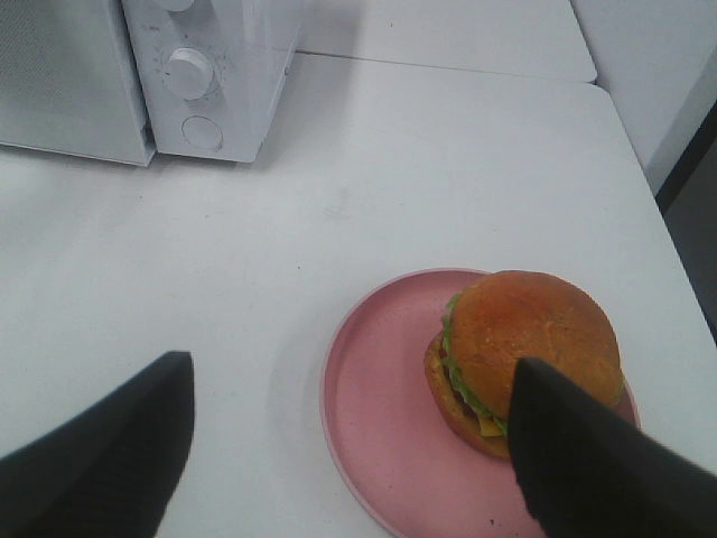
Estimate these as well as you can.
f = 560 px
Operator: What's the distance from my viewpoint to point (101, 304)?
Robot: 0.428 m
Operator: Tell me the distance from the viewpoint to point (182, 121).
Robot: 0.498 m
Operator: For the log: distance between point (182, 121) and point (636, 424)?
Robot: 0.426 m
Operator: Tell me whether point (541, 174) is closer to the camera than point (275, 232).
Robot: no
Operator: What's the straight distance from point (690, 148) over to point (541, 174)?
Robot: 0.161 m
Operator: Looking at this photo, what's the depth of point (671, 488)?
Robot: 0.075 m
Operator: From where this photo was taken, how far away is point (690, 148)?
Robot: 0.582 m
